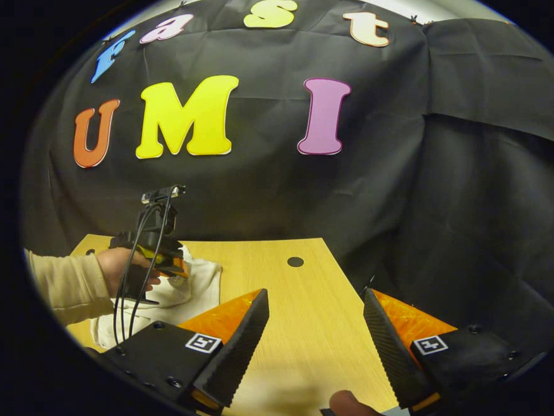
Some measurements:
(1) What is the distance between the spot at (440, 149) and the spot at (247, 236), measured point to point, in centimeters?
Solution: About 88.8 centimeters.
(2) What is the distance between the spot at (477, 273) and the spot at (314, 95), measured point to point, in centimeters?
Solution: About 91.5 centimeters.
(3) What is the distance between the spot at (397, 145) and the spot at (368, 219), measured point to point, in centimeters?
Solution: About 40.0 centimeters.
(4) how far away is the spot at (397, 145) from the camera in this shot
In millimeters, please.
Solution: About 726 millimeters.
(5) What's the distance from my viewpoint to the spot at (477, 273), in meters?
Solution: About 0.378 meters.
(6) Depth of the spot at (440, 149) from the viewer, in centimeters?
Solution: About 58.3 centimeters.
